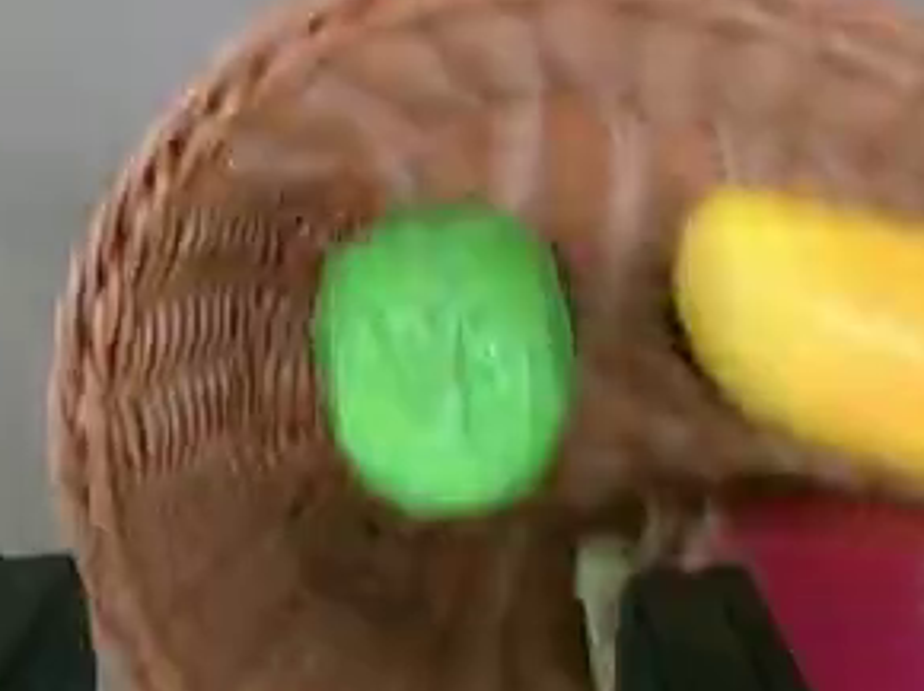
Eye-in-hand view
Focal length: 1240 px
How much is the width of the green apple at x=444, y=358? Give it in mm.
62 millimeters.
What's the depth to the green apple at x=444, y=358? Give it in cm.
28.3 centimeters.
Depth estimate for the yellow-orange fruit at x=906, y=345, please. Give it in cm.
28.8 centimeters.
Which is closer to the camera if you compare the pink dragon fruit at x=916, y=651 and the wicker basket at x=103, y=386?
The pink dragon fruit.
